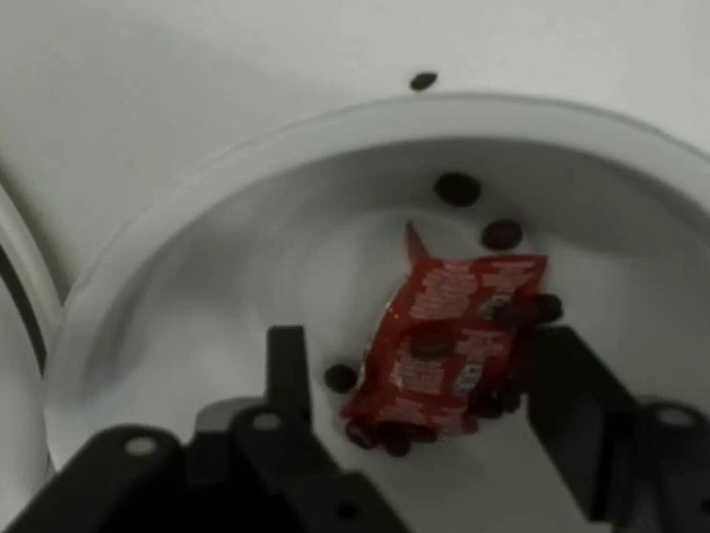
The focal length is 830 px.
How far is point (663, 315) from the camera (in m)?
0.19
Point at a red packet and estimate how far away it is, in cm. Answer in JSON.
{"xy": [440, 349], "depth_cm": 20.5}
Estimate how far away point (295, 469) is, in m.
0.11
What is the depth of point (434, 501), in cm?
23.3
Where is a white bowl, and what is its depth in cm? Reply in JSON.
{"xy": [263, 247], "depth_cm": 20.4}
